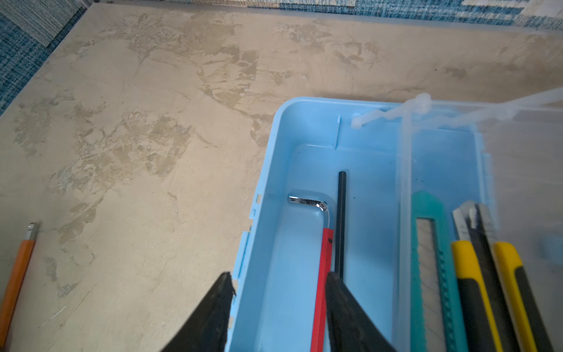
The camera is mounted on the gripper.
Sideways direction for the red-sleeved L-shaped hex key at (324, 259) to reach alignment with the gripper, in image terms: left.
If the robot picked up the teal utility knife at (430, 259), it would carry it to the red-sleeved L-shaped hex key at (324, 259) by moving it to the left in the frame.
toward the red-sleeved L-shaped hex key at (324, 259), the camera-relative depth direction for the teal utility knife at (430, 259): farther
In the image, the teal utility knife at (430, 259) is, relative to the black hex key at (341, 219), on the right.
